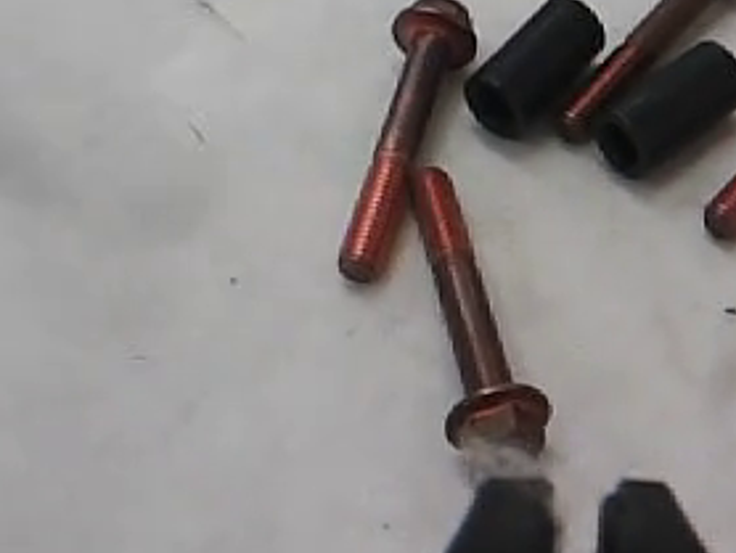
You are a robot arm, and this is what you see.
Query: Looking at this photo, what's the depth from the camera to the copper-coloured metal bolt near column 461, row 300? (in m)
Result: 0.259 metres from the camera.
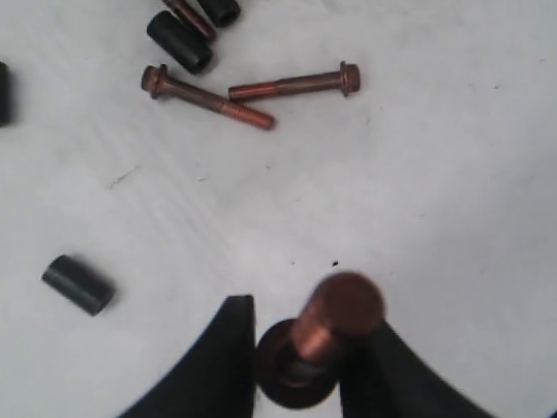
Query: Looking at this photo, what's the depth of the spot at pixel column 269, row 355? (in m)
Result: 0.109 metres from the camera.
